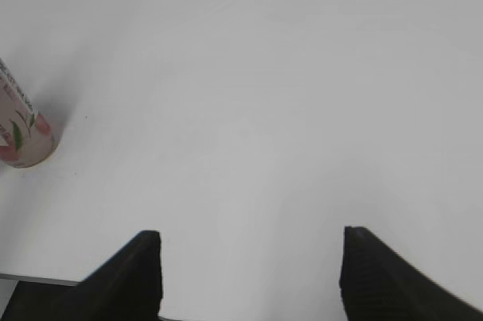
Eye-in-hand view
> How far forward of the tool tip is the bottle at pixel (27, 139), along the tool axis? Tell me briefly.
Still 11 in.
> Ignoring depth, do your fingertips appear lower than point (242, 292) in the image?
No.
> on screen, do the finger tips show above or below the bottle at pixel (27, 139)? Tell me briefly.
In the photo, the finger tips are below the bottle at pixel (27, 139).
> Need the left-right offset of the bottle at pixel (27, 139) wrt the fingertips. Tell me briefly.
Around 9 in left.
